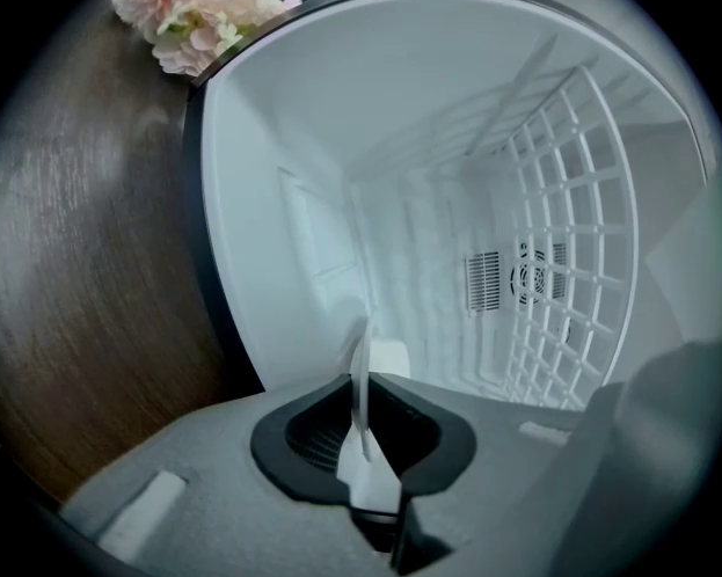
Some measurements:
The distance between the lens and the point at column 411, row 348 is 27.5 centimeters.
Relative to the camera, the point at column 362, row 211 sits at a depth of 23.0 centimeters.
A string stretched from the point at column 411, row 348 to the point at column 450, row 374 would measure 9.2 centimeters.
